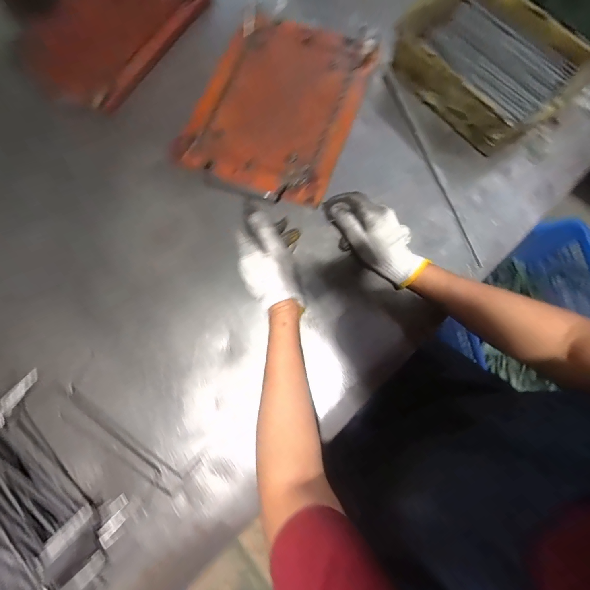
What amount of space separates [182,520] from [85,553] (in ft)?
0.363

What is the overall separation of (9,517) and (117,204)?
1.387 feet

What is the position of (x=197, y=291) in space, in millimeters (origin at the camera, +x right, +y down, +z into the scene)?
(-142, -5, 470)

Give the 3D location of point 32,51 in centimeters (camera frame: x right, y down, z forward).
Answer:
(-43.8, -40.7, 54.0)

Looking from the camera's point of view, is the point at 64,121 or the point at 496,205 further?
the point at 64,121

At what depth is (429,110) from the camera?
1.612ft

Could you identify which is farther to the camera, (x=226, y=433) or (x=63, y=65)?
(x=63, y=65)

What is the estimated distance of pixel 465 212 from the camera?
0.461m

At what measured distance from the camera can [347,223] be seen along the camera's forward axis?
16.43 inches

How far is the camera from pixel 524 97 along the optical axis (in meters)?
0.452

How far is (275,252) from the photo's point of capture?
0.398 metres

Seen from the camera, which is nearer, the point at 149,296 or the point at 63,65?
the point at 149,296

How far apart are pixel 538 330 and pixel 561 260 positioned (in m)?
0.792

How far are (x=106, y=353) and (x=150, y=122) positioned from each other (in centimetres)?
43.1

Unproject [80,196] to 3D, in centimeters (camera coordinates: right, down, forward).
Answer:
(-33.1, -15.3, 50.1)

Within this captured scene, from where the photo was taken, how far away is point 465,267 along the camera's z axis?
0.454 meters

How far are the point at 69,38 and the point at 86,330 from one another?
504 millimetres

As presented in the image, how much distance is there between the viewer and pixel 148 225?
1.648 ft

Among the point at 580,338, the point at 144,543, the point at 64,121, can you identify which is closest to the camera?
the point at 580,338

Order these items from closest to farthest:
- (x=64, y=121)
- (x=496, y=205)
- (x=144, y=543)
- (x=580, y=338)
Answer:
(x=580, y=338)
(x=144, y=543)
(x=496, y=205)
(x=64, y=121)

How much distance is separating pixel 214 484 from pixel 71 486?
0.183 metres

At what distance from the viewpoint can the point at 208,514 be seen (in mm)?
414

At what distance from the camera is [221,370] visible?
448 millimetres
